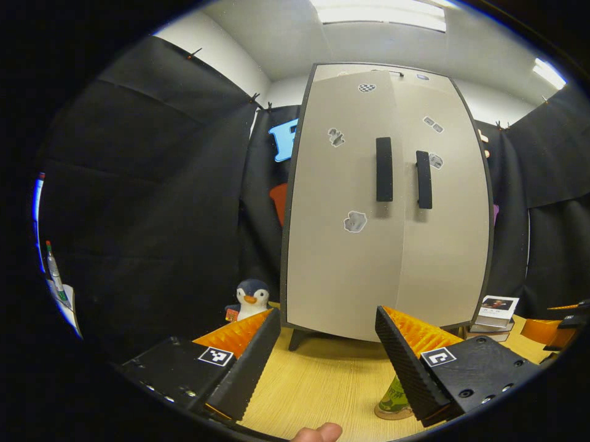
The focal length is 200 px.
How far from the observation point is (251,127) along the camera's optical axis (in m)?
1.222

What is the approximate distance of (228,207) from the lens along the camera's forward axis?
1.114 metres

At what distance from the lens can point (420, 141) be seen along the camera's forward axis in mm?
335

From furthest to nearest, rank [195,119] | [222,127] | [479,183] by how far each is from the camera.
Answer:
[222,127], [195,119], [479,183]

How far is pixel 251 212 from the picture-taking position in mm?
1142

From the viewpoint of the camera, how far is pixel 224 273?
106.8cm

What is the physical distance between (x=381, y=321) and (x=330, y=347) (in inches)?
18.15

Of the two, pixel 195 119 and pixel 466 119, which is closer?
pixel 466 119

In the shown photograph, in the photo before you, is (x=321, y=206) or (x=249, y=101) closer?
(x=321, y=206)

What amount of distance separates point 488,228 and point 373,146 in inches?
13.29

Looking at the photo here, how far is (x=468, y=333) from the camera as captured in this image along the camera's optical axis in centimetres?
30.2

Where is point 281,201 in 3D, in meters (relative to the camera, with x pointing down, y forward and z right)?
(-0.115, 1.013, -0.073)

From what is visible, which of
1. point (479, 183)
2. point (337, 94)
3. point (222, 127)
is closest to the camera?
point (479, 183)

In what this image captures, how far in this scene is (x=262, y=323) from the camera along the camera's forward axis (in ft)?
0.405

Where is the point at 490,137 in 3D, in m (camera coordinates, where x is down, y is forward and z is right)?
(-0.551, 0.579, 1.021)

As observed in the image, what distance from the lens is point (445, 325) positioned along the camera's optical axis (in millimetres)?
296

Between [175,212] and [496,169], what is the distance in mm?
1539

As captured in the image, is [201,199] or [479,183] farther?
[201,199]

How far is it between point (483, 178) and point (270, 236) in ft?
3.377

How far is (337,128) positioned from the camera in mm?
421

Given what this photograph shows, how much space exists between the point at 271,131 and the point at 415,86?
85.6cm

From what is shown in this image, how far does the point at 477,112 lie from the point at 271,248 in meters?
1.772

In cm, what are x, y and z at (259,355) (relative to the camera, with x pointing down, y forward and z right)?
(9.0, 9.2, -2.7)
